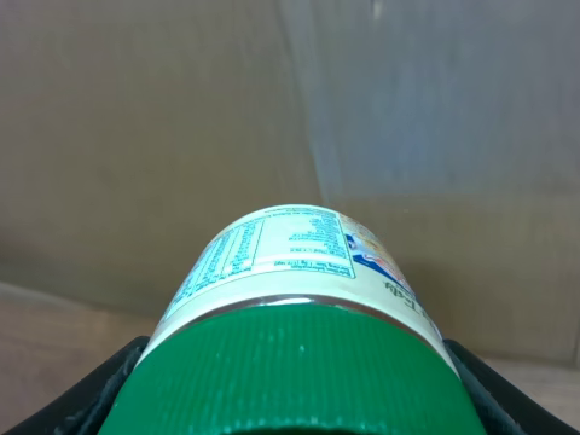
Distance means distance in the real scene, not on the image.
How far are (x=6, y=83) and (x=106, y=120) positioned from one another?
0.290 feet

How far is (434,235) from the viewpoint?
0.22m

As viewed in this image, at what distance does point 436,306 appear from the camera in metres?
0.25

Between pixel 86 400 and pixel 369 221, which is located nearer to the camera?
pixel 86 400

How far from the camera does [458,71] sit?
169mm

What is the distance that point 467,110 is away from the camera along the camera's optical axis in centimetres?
17.6

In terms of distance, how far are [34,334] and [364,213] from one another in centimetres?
35.4

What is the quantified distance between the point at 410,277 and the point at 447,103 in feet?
0.36

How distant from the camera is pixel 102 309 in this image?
15.69 inches

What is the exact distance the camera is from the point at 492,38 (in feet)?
0.52

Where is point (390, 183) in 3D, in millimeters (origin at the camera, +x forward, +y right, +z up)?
(211, 55, 19)

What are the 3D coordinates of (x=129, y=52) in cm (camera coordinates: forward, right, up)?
(22.9, -9.2, 9.5)

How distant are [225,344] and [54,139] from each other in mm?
302

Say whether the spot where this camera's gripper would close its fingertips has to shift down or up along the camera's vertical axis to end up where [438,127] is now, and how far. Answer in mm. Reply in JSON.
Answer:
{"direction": "up", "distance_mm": 78}

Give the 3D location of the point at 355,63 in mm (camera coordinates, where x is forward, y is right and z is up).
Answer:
(183, 31, 73)

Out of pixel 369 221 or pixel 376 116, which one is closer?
pixel 376 116

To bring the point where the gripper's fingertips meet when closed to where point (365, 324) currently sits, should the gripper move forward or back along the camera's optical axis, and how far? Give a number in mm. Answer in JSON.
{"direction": "back", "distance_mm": 29}

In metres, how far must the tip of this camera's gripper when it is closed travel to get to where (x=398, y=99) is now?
0.14

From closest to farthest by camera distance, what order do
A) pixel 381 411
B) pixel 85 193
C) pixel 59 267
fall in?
pixel 381 411
pixel 85 193
pixel 59 267

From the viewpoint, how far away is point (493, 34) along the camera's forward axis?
15.6cm

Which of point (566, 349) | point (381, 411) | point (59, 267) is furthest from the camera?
point (59, 267)

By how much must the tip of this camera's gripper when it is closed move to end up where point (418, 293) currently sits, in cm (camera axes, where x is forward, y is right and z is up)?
(15.2, 7.9, -1.4)

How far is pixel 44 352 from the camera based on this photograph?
36.4 centimetres

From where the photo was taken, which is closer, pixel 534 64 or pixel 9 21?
pixel 534 64

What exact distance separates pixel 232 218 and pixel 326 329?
21.6 cm

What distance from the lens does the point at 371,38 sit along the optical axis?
0.17 meters
